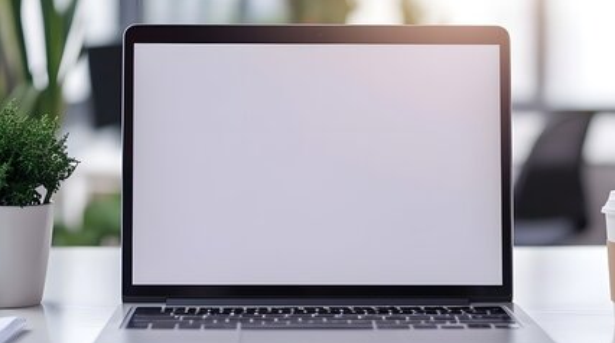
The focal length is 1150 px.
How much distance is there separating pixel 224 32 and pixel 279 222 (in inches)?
7.1

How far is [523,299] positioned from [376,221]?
176 mm

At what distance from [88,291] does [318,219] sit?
259mm

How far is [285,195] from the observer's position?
3.42 ft

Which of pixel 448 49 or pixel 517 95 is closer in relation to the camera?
pixel 448 49

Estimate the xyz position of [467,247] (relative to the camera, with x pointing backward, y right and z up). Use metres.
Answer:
(-1.03, 0.14, -0.07)

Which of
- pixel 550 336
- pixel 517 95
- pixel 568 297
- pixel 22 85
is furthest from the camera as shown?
pixel 517 95

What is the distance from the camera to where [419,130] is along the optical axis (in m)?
1.04

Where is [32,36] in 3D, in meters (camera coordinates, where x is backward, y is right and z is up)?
(-3.54, -0.85, 0.42)

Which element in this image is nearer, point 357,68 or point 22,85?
point 357,68

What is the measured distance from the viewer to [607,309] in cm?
105

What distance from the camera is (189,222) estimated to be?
103 cm

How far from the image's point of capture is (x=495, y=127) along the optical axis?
1.04 m

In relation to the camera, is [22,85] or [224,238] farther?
[22,85]

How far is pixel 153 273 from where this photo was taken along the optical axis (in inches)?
40.2

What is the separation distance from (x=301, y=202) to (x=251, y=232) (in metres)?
0.05

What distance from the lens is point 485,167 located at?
3.40 feet

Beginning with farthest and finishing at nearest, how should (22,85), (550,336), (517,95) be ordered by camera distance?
1. (517,95)
2. (22,85)
3. (550,336)

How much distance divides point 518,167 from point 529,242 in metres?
0.44

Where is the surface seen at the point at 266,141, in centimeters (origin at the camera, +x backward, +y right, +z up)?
(-104, -4, 3)

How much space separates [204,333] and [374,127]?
260mm

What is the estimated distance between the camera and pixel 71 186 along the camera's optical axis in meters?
3.96

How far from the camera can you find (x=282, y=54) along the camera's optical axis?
105cm
